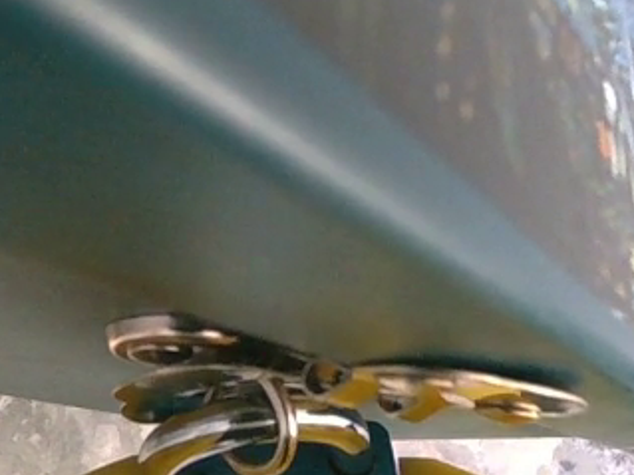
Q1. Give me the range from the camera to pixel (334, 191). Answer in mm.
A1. The depth is 36 mm.

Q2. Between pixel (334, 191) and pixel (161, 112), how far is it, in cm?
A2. Roughly 1.0 cm in a straight line.

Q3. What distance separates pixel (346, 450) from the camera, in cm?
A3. 8.1 cm or so.

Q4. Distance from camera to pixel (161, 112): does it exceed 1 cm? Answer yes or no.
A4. yes

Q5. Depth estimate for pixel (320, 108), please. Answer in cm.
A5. Roughly 3.5 cm.

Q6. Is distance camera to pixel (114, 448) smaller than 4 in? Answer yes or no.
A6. no

